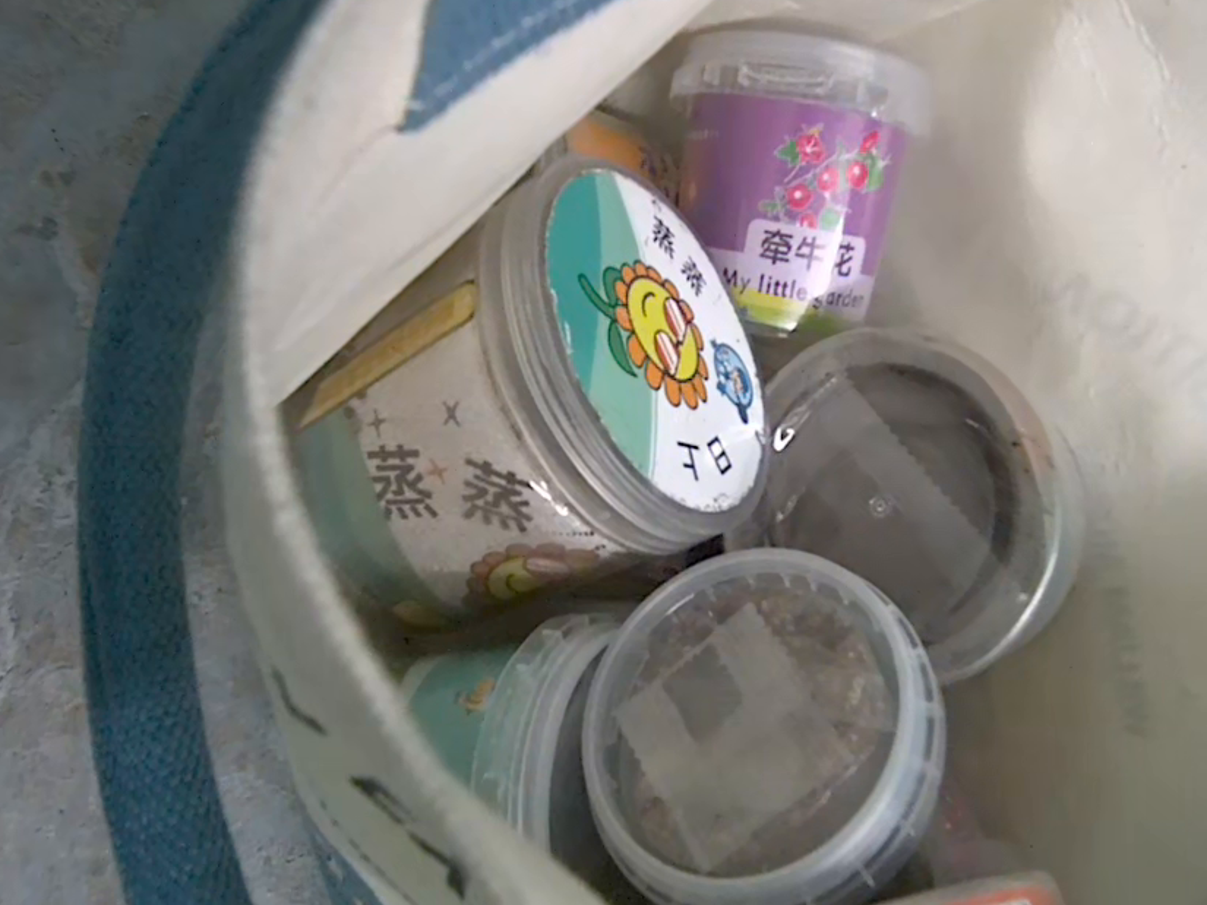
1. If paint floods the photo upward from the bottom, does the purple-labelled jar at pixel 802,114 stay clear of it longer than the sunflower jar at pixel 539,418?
Yes
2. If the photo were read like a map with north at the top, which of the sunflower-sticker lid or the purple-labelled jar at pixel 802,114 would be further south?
The sunflower-sticker lid
